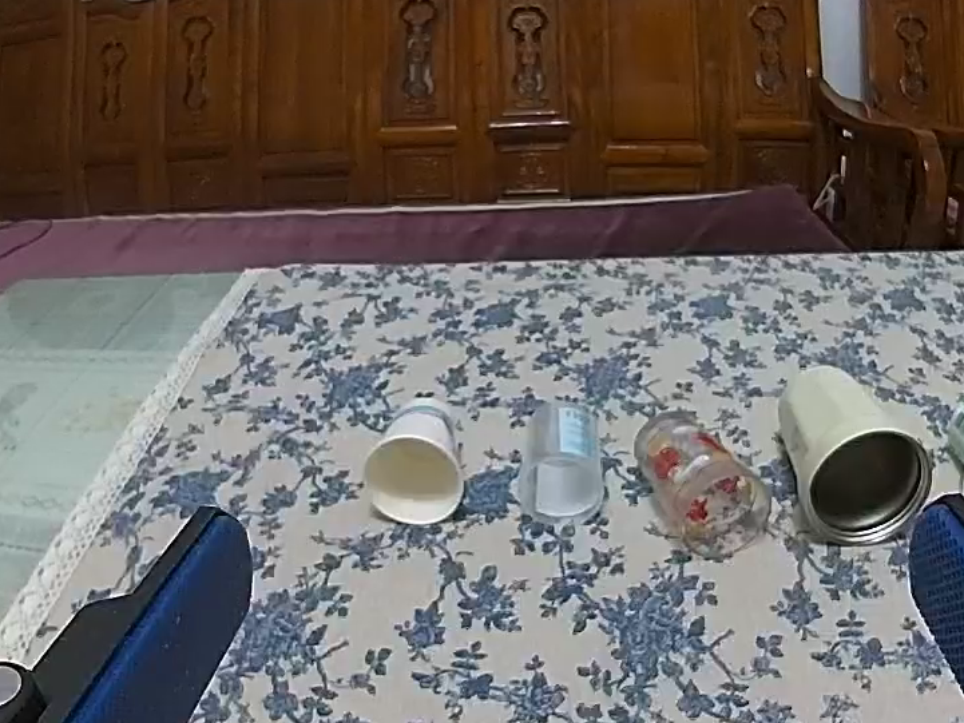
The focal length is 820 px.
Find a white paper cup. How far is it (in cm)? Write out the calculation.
Position in the image: (409, 476)
Opposite edges: (365, 462), (460, 462)
Apparent size = 460 − 365 = 95 px
Real size ≈ 6.7 cm
Distance from the camera = focal length × real size / apparent size = 820 × 6.7 / 95 = 57.8 cm
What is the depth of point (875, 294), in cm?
91.5
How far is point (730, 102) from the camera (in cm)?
162.7
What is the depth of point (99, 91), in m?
1.573
